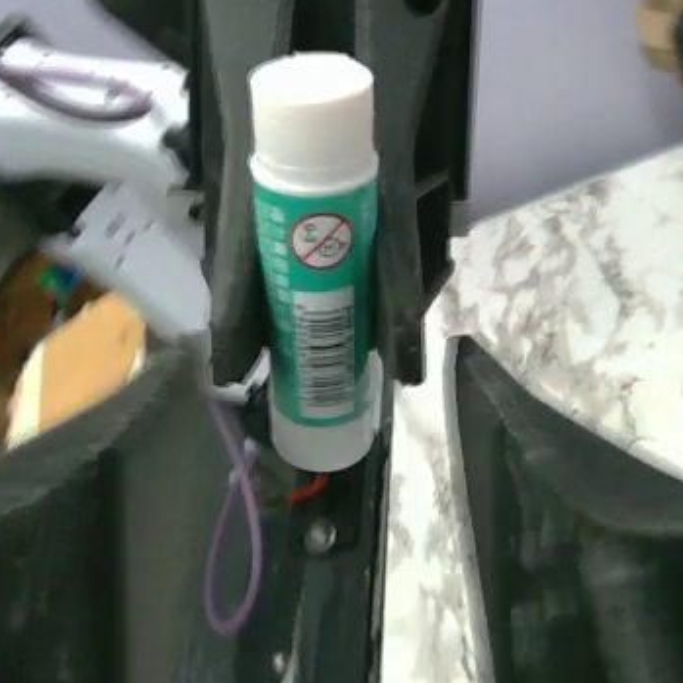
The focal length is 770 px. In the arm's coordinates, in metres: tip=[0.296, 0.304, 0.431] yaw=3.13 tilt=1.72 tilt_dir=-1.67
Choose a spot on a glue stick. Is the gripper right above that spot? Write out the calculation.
Glue stick: pixel (312, 165)
Where the gripper would land: (330, 350)
Offset right in the picture ≈ 0.025 m (measured parallel to the ground, though from here the point appears left of the landing spot)
Offset up in the picture ≈ -0.012 m (measured parallel to the ground, though from here the point appears above the landing spot)
Picture right, in the arm's axes = (cos(yaw), sin(yaw)) = (cos(3.13), sin(3.13)) = (-1.000, 0.012)
Picture up, in the arm's axes = (-sin(yaw), cos(yaw)) = (-0.012, -1.000)
Move = offset right * picture right + offset up * picture up = 0.025 * (-1.000, 0.012) + (-0.012) * (-0.012, -1.000) = (-0.025, 0.012) m
Target = tip + move = (0.296, 0.304) + (-0.025, 0.012) = (0.271, 0.316) m
Distance to move = sqrt((-0.025)^2 + 0.012^2) = 0.028 m
Lined up (within 0.02 m)? 0.028 >= 0.02, so no
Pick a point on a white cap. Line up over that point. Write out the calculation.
White cap: pixel (312, 108)
Where the gripper would land: (330, 350)
Offset right in the picture ≈ 0.029 m (measured parallel to the ground, though from here the point appears left of the landing spot)
Offset up in the picture ≈ -0.011 m (measured parallel to the ground, though from here the point appears above the landing spot)
Picture right, in the arm's axes = (cos(yaw), sin(yaw)) = (cos(3.13), sin(3.13)) = (-1.000, 0.012)
Picture up, in the arm's axes = (-sin(yaw), cos(yaw)) = (-0.012, -1.000)
Move = offset right * picture right + offset up * picture up = 0.029 * (-1.000, 0.012) + (-0.011) * (-0.012, -1.000) = (-0.029, 0.011) m
Target = tip + move = (0.296, 0.304) + (-0.029, 0.011) = (0.267, 0.315) m
Distance to move = sqrt((-0.029)^2 + 0.011^2) = 0.031 m
Lined up to begin with (within 0.02 m)? 0.031 >= 0.02, so no
